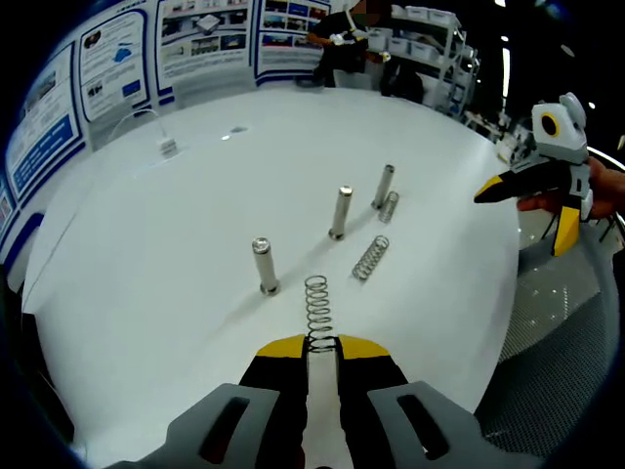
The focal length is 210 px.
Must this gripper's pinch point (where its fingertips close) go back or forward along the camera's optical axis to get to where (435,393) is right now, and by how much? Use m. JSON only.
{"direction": "back", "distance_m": 0.069}

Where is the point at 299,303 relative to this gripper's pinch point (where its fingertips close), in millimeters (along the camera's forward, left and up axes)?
(49, 18, 6)

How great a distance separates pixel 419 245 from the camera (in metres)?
0.219

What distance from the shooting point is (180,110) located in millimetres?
634

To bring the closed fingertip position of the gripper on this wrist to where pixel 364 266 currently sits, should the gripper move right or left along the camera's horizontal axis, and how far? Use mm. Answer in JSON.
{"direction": "right", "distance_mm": 41}

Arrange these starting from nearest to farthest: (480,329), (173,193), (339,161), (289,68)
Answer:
(480,329) < (173,193) < (339,161) < (289,68)

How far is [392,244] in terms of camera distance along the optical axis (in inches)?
8.49

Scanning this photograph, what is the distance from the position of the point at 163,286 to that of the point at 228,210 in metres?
0.116

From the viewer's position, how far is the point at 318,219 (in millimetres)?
231

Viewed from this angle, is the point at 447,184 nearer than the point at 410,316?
No

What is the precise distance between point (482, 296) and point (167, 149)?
1.805 ft

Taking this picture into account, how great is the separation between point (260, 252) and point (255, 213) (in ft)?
0.383

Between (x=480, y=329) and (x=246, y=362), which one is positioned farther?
(x=480, y=329)

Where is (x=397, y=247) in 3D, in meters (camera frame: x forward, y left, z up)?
(0.214, -0.088, -0.009)

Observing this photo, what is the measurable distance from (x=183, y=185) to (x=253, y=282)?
207 mm

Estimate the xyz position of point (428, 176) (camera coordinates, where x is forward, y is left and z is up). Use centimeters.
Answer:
(34.0, -21.1, 12.0)

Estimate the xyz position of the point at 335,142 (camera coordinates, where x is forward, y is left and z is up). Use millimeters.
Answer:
(386, -37, 197)

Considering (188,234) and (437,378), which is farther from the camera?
(188,234)

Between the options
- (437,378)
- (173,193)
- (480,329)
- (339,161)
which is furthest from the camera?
(339,161)

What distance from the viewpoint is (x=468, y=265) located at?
205mm

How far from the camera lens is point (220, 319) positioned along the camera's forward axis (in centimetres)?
14.6

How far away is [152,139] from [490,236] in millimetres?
824

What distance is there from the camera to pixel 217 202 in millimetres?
236

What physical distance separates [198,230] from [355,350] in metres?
0.201

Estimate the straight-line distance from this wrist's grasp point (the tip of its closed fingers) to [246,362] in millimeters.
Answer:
64

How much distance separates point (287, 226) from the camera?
0.720ft

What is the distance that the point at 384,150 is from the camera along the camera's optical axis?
388 millimetres
